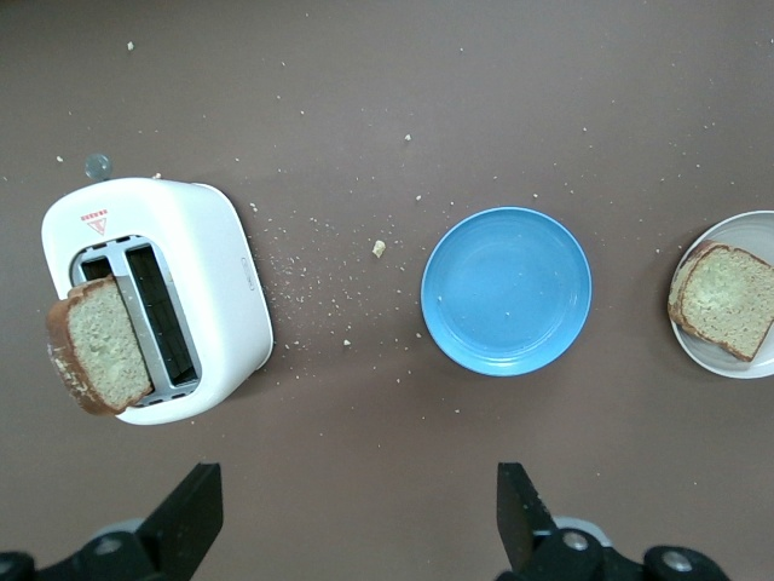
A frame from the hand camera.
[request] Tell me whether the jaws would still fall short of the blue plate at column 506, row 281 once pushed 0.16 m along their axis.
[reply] yes
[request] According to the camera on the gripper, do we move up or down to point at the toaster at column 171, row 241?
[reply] up
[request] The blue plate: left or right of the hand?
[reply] right
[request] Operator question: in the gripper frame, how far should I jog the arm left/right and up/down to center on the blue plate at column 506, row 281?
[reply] 0.146 m right, then 0.045 m up
